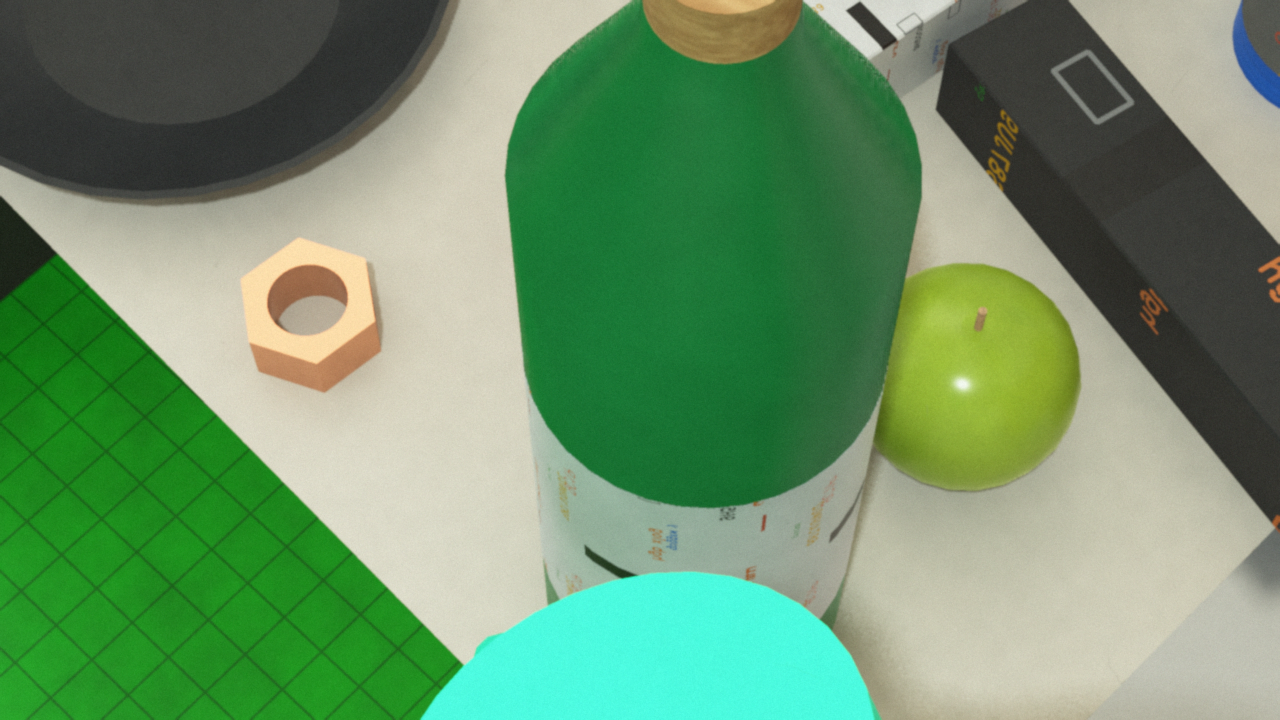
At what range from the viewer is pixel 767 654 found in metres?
0.34

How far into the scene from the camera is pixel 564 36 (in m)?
0.80

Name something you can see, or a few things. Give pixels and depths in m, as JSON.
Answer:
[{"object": "nut", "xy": [294, 284], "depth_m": 0.745}]

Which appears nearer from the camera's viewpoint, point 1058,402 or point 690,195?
point 690,195

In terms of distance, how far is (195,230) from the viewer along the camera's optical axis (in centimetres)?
76.6

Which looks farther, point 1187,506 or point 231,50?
point 231,50

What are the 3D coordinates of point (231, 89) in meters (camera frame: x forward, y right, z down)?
(0.785, -0.134, -0.089)

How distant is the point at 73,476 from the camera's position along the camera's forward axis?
171.7 cm

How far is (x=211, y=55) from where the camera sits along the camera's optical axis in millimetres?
791

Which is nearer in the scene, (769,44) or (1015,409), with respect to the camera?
(769,44)

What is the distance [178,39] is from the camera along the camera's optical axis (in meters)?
0.79

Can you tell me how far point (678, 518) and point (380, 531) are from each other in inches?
7.15

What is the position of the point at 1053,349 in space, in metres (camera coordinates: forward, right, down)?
(0.684, 0.118, -0.003)

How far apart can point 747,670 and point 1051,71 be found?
0.44m

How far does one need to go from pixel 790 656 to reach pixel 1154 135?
43.2cm

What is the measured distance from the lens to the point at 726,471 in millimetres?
536

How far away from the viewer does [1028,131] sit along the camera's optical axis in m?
0.74

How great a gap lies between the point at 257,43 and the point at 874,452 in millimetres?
247
